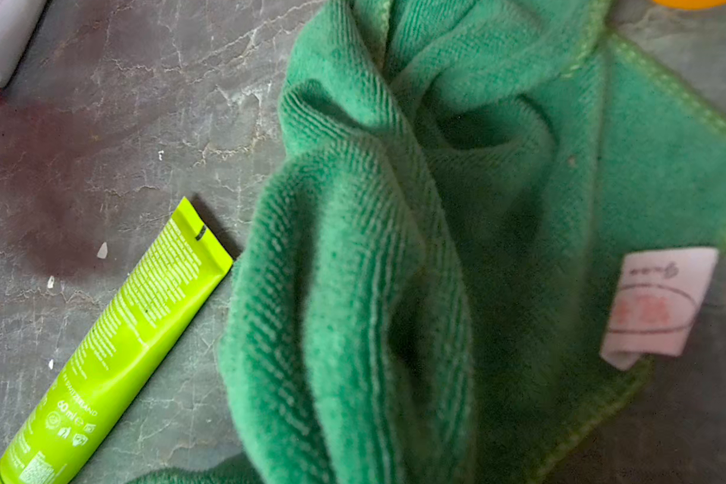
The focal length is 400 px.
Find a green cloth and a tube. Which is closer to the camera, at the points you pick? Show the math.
Green cloth: at (501, 150), depth ≈ 11.5 cm
Tube: at (184, 266), depth ≈ 17.7 cm
Compare the depths: 11.5 < 17.7
Closer: green cloth
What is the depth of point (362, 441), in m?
0.07
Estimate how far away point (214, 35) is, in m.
0.21
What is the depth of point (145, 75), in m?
0.24
